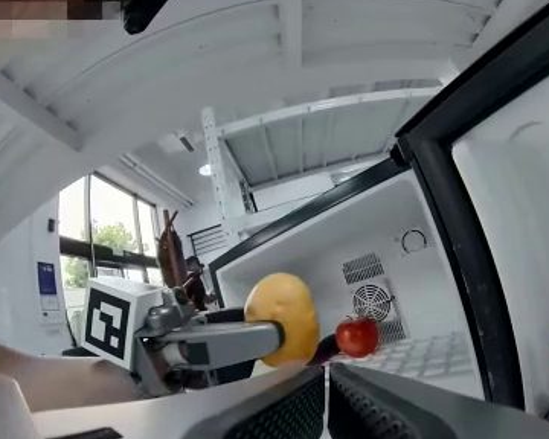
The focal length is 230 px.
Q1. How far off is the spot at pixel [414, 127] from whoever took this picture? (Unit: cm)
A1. 15.3 centimetres.

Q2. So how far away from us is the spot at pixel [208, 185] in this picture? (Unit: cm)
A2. 670.3 centimetres.

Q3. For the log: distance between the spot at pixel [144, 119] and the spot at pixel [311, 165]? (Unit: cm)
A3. 140.8 centimetres.

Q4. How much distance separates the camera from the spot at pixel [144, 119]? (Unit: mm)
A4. 1774 millimetres.

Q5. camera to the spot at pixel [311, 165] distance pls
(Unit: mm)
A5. 1428 millimetres.

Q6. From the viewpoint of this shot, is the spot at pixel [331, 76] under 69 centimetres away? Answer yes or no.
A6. No.

